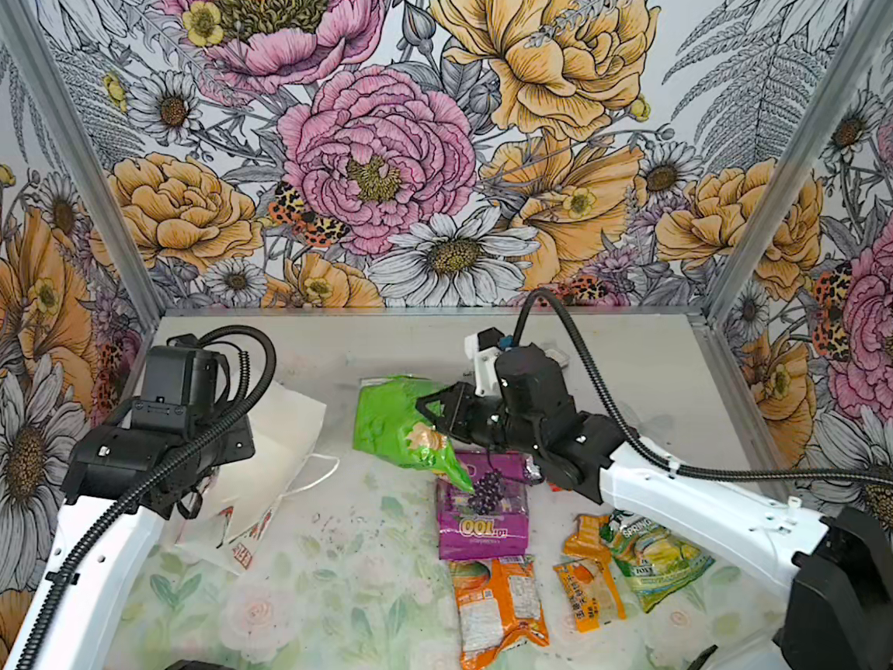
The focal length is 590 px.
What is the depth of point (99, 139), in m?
0.97
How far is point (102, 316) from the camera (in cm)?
107.2
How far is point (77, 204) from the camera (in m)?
0.99
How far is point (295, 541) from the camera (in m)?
0.92
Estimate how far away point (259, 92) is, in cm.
91.7
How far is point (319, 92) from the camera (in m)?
0.92
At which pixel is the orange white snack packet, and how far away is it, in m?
(500, 605), 0.817 m
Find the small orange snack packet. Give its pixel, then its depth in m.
(588, 583), 0.863 m
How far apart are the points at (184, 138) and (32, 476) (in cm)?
57.5
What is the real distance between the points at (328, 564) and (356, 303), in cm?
56.3
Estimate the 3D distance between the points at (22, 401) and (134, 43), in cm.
54.5
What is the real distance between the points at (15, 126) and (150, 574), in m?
0.67
